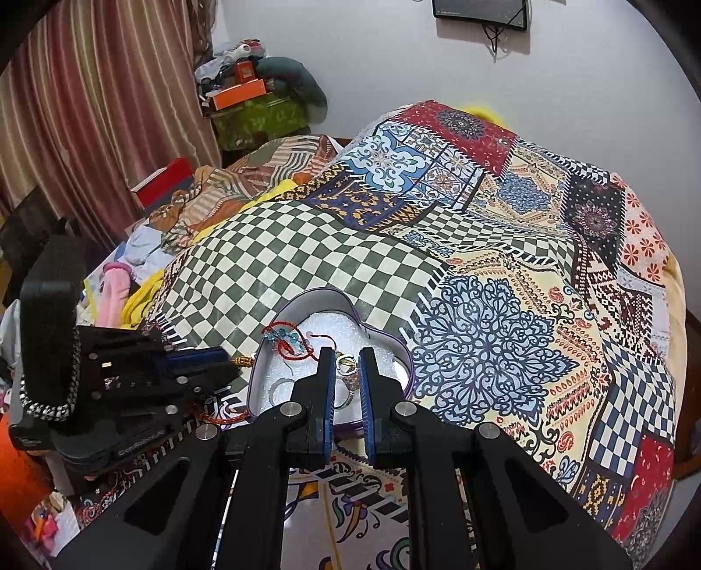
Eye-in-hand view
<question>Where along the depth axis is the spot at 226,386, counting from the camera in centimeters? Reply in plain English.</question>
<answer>Relative to the camera, the spot at 226,386 sits at a depth of 18.2 centimetres.</answer>
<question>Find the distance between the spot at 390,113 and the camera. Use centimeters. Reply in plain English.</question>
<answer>Judging by eye, the spot at 390,113 is 51.0 centimetres from the camera.</answer>
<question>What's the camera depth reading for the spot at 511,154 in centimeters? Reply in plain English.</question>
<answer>In this image, the depth of the spot at 511,154 is roughly 42.9 centimetres.</answer>
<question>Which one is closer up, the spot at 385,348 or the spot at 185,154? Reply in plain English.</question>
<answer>Looking at the spot at 385,348 and the spot at 185,154, what sits nearer the lens is the spot at 385,348.</answer>
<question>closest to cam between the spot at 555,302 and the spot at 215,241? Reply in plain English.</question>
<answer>Between the spot at 215,241 and the spot at 555,302, the nearer to the camera turns out to be the spot at 555,302.</answer>
